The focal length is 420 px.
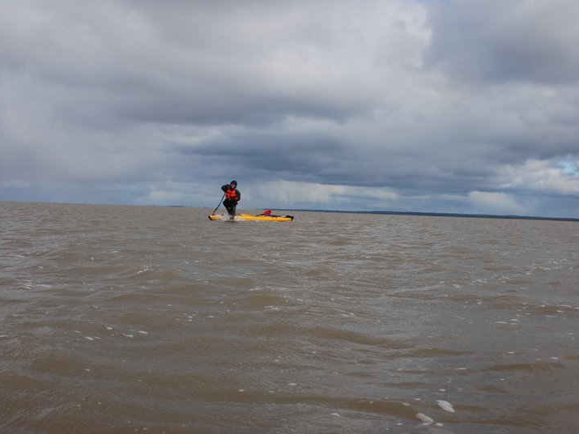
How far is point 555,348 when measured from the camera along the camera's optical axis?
18.0ft

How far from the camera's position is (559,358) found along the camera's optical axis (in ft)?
16.8

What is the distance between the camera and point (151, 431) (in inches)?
122

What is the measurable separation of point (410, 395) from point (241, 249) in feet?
37.4

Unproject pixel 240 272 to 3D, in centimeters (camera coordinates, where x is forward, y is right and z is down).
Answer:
(1028, -122, 137)

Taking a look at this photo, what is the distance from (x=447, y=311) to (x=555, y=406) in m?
3.71

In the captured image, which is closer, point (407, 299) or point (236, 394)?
point (236, 394)

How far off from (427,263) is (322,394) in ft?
33.3

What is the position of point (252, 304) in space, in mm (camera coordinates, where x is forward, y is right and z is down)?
(7283, -650, 1517)

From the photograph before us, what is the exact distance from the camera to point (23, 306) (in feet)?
21.1

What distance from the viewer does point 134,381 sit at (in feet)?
13.1

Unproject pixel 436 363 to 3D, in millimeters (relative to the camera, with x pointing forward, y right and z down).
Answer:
(4932, 1699, 1699)

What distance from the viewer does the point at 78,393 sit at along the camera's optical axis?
3.64m

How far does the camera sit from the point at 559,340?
5.87 metres

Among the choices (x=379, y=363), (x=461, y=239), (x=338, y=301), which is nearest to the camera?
(x=379, y=363)

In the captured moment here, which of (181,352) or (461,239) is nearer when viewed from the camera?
(181,352)

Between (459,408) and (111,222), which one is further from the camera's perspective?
(111,222)

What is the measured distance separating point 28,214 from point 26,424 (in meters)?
41.9

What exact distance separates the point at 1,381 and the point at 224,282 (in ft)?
17.7

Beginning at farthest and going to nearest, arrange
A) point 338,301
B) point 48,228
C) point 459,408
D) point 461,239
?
point 461,239 → point 48,228 → point 338,301 → point 459,408

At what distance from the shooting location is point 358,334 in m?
5.94

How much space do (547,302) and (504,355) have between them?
3866mm

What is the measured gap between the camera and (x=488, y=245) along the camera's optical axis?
2109cm
